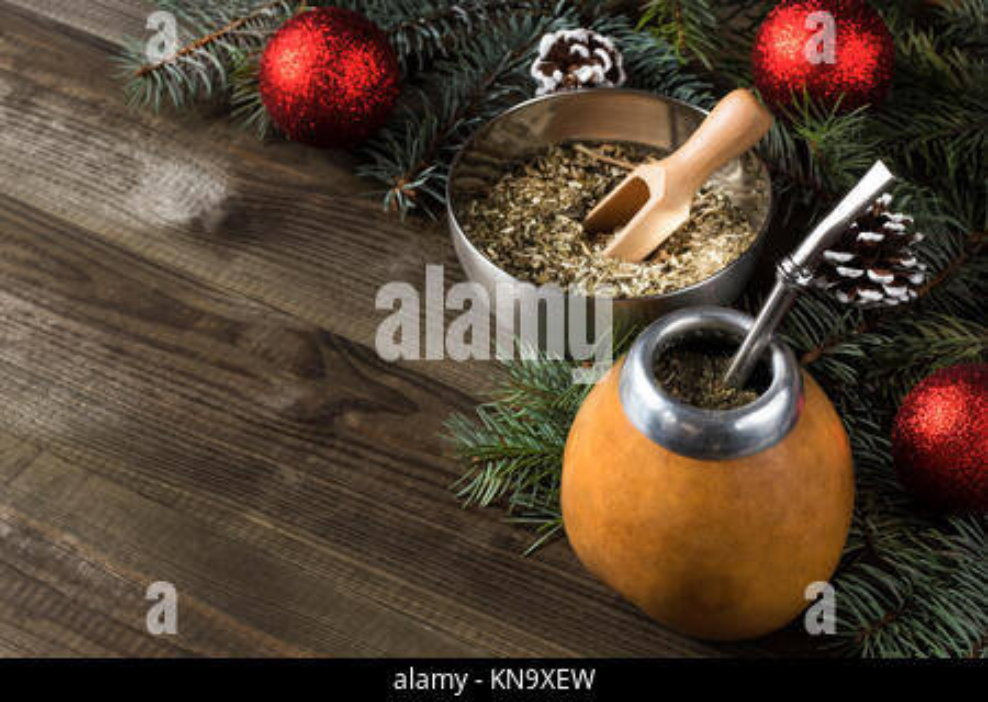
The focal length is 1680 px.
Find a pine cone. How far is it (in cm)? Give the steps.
Position in the image: (874, 259)
Endpoints: (837, 299), (912, 218)
Size in the image = √((912 - 837)² + (299 - 218)²) = 110 px
Real size ≈ 3.8 cm
Distance from the camera = focal length × real size / size in the image = 1680 × 3.8 / 110 = 58.0 cm
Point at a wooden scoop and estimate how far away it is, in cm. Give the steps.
Position in the image: (677, 178)
Endpoints: (604, 251), (758, 102)
Size in the image = √((758 - 604)² + (251 - 102)²) = 214 px
Real size ≈ 8.3 cm
Distance from the camera = focal length × real size / size in the image = 1680 × 8.3 / 214 = 65.2 cm
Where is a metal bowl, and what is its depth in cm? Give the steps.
Position in the image: (604, 128)
Endpoints: (466, 145), (769, 218)
Size in the image = √((769 - 466)² + (218 - 145)²) = 312 px
Real size ≈ 12.8 cm
Distance from the camera = focal length × real size / size in the image = 1680 × 12.8 / 312 = 68.9 cm
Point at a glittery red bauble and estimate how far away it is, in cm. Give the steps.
Position in the image: (330, 77)
Endpoints: (308, 12), (352, 145)
Size in the image = √((352 - 308)² + (145 - 12)²) = 140 px
Real size ≈ 5.9 cm
Distance from the camera = focal length × real size / size in the image = 1680 × 5.9 / 140 = 70.8 cm
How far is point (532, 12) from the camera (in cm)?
76.3
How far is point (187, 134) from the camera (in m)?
0.75
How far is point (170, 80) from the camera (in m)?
0.76
